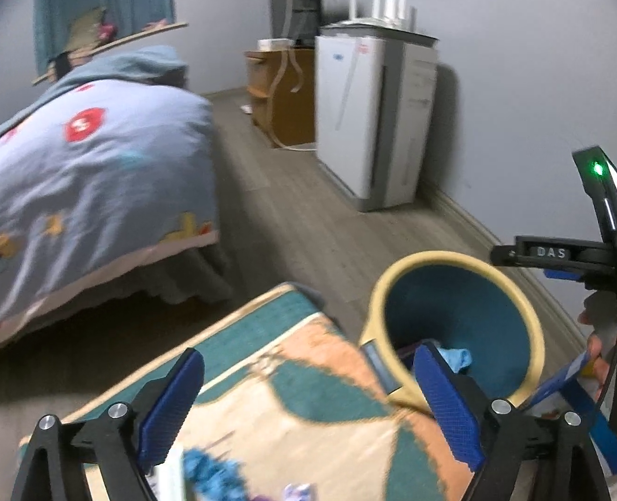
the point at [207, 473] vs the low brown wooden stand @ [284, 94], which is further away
The low brown wooden stand @ [284, 94]
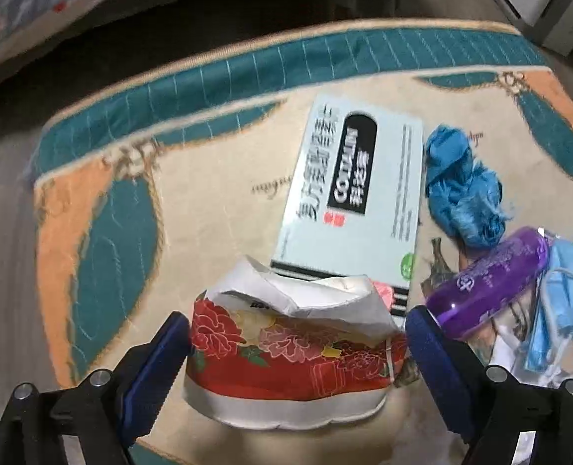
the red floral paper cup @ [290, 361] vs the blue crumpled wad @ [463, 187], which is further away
The blue crumpled wad
